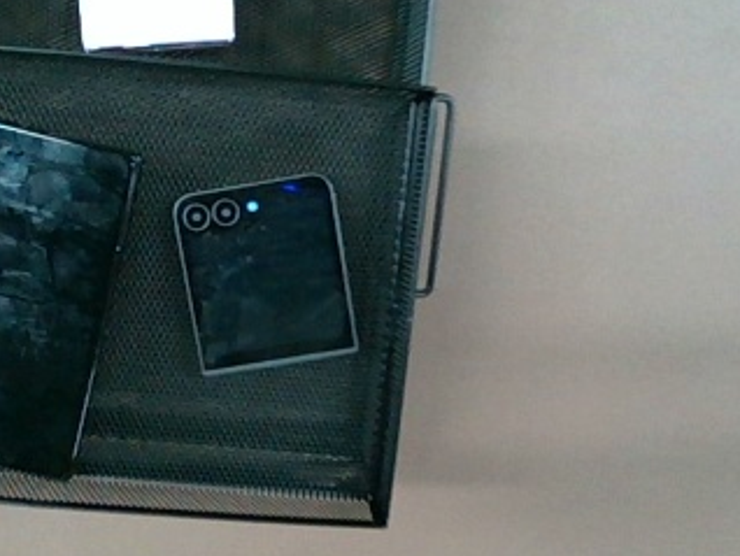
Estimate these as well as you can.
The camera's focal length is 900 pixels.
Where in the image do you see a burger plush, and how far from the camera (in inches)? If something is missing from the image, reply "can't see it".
can't see it
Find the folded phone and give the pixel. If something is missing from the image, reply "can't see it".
[266, 275]
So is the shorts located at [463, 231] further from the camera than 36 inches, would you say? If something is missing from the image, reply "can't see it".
can't see it
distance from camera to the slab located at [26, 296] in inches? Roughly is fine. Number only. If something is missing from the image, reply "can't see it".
16
